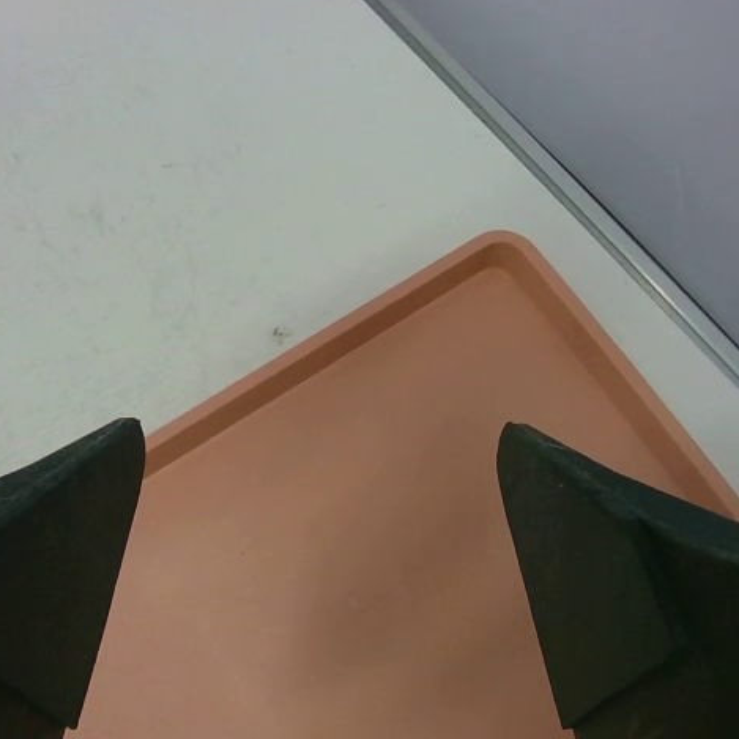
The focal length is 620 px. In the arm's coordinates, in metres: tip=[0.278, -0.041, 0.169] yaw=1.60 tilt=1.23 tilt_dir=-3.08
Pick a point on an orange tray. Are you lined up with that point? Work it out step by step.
Orange tray: at (320, 582)
Spot straight below the gripper: (353, 513)
Gap right in the picture ≈ -0.016 m
Gap up in the picture ≈ -0.031 m
Picture right, in the arm's axes = (cos(yaw), sin(yaw)) = (cos(1.60), sin(1.60)) = (-0.029, 1.000)
Picture up, in the arm's axes = (-sin(yaw), cos(yaw)) = (-1.000, -0.029)
Move = gap right × picture right + gap up × picture up = -0.016 × (-0.029, 1.000) + (-0.031) × (-1.000, -0.029) = (0.031, -0.015) m
Target = tip + move = (0.278, -0.041) + (0.031, -0.015) = (0.309, -0.056) m
Distance to move = √(0.031² + (-0.015)²) = 0.034 m
Lined up (within 0.02 m)? 0.034 ≥ 0.02, so no
